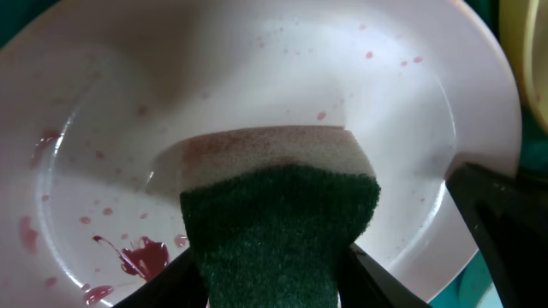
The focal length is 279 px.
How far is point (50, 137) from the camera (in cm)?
8.1
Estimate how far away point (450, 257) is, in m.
0.133
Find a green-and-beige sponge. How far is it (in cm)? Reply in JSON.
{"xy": [282, 205], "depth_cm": 7.0}
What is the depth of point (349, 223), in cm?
7.5
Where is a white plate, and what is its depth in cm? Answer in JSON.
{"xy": [256, 77], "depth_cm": 8.6}
